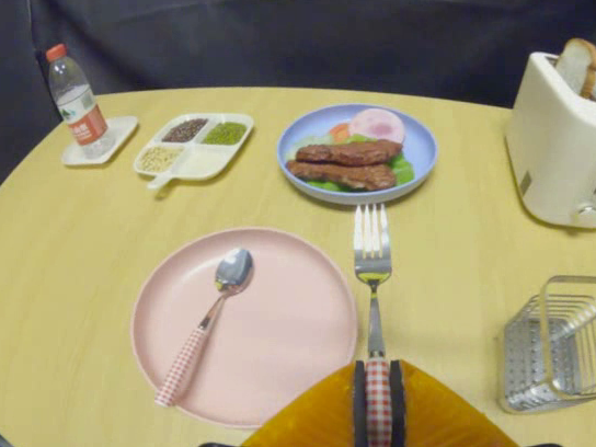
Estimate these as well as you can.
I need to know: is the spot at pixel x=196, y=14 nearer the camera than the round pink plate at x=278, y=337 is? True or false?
false
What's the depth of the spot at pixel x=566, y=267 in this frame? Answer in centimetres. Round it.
30
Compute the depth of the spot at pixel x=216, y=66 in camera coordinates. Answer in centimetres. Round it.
71
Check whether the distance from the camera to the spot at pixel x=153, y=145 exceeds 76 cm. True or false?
false
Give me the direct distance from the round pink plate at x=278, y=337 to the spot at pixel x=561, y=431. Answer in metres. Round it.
0.27
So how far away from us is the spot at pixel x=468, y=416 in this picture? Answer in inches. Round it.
3
